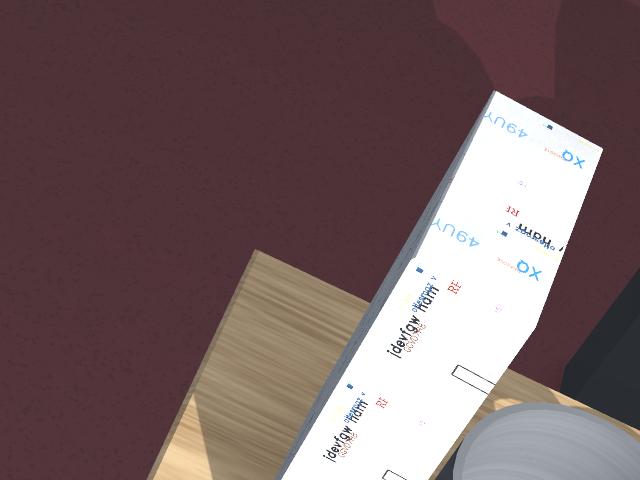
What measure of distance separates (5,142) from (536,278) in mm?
1565

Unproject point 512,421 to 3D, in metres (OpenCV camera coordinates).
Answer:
(0.063, 0.059, 0.522)

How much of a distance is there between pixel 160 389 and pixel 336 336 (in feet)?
3.81

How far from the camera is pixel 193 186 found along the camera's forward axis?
2010mm

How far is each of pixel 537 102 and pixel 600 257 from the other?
296mm

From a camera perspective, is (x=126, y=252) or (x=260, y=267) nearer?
(x=260, y=267)

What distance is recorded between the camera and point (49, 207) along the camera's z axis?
1905mm

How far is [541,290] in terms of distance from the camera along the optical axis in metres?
0.45

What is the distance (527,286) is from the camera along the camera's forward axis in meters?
0.45

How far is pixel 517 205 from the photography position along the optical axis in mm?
472

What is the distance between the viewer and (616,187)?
7.540 ft

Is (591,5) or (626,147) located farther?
(591,5)

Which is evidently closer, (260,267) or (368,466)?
(368,466)

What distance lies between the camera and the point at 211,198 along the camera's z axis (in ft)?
6.58

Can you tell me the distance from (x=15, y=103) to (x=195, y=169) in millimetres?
238

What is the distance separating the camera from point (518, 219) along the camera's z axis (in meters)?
0.47

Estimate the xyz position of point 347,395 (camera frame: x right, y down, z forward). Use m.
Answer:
(0.008, 0.047, 0.485)
